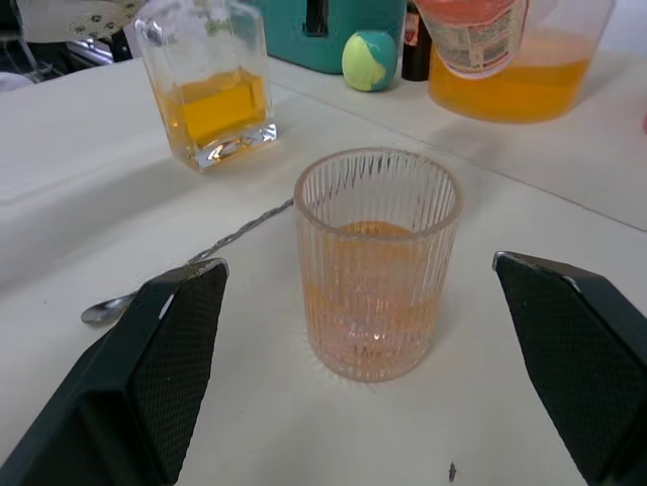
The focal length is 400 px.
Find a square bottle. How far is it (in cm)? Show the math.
Pixel: (207, 91)
Endpoints: (154, 93), (265, 53)
Size in the image = √((265 − 154)² + (93 − 53)²) = 118 px
Real size ≈ 10.1 cm
Depth = focal length × real size ÷ size in the image = 400 × 10.1 ÷ 118 = 34.2 cm
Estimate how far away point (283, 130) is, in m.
0.417
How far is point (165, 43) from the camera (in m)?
0.296
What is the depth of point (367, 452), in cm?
17.1
